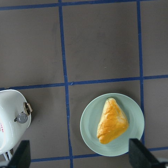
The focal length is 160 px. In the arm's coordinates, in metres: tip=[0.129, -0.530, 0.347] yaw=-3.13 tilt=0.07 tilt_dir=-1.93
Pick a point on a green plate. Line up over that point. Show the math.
Green plate: pixel (90, 130)
Spot straight below the gripper: (67, 99)
Error right in the picture ≈ 0.071 m
Error up in the picture ≈ -0.100 m
Picture right, in the arm's axes = (cos(yaw), sin(yaw)) = (cos(-3.13), sin(-3.13)) = (-1.000, -0.012)
Picture up, in the arm's axes = (-sin(yaw), cos(yaw)) = (0.012, -1.000)
Move = error right × picture right + error up × picture up = 0.071 × (-1.000, -0.012) + (-0.100) × (0.012, -1.000) = (-0.072, 0.099) m
Goal = tip + move = (0.129, -0.530) + (-0.072, 0.099) = (0.057, -0.431) m
Distance to move = √((-0.072)² + 0.099²) = 0.122 m
Lined up already (within 0.02 m)? 0.122 ≥ 0.02, so no
